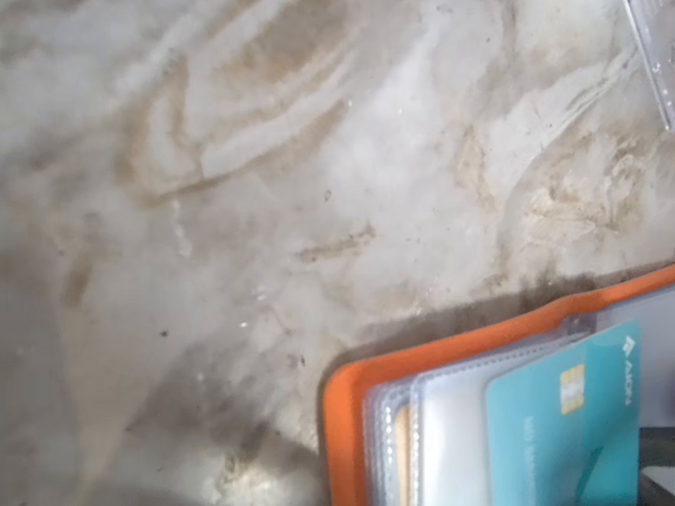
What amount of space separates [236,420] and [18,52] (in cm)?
6.4

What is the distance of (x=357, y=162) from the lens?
9.8 cm

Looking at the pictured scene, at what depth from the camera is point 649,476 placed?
0.475 ft

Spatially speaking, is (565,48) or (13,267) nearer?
(13,267)

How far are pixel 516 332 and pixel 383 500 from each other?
53mm

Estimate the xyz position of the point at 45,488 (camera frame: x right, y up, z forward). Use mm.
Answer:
(-47, -35, 72)

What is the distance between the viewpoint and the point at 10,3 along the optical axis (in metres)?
0.068

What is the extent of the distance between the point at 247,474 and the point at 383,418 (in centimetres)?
2.9

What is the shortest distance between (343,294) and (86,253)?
48 mm

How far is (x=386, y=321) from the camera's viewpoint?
10.4cm

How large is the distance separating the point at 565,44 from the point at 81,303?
12.6cm

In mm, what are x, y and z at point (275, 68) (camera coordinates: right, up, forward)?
(-11, 30, 88)

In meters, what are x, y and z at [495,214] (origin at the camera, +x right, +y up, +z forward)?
(0.039, 0.008, 0.119)

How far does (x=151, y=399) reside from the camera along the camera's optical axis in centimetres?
7.9

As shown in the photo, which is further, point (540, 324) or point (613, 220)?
point (613, 220)

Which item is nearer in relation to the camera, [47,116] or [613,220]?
[47,116]

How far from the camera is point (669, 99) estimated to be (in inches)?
6.04

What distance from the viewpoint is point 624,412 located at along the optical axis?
12.5 centimetres

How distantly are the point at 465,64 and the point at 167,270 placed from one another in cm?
7.8

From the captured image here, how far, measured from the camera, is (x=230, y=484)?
87 mm

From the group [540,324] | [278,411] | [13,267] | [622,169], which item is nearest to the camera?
[13,267]

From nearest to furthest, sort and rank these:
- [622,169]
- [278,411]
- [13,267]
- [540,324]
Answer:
[13,267]
[278,411]
[540,324]
[622,169]

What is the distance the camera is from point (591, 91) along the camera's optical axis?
0.134m
